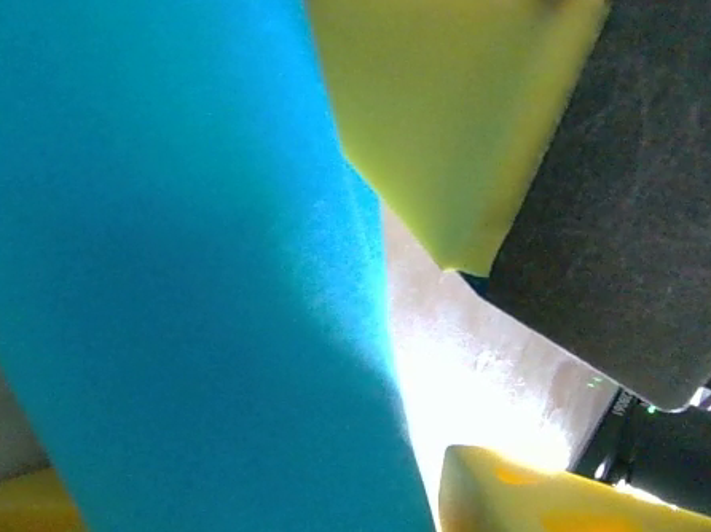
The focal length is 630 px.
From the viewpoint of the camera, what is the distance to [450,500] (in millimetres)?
91

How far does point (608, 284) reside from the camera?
74 millimetres

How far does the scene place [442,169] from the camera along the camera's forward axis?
7.2 cm

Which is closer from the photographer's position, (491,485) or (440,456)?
(491,485)

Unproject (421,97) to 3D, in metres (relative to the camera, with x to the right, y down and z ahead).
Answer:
(0.007, -0.019, 0.071)

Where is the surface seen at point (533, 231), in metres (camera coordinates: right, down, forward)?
(0.020, -0.004, 0.072)

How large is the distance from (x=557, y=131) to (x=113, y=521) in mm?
60

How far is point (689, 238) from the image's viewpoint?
0.229ft

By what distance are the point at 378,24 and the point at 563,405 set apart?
0.853 ft

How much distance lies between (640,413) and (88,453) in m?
0.391

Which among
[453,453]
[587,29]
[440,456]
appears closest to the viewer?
[587,29]

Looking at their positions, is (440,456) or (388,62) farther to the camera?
(440,456)

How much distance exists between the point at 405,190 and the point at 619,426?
36.3 cm

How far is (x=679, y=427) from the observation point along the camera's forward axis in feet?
1.258

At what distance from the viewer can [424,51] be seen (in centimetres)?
6.9

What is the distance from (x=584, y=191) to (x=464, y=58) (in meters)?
0.019

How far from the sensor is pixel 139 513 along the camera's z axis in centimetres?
6.2

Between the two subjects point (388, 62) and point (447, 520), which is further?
point (447, 520)

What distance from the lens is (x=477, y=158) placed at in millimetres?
69

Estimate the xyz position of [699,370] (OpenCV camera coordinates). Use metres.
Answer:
(0.041, 0.013, 0.079)

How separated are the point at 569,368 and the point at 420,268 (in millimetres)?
167

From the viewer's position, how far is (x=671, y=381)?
0.265 ft

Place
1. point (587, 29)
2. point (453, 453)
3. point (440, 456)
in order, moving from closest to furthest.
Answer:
1. point (587, 29)
2. point (453, 453)
3. point (440, 456)
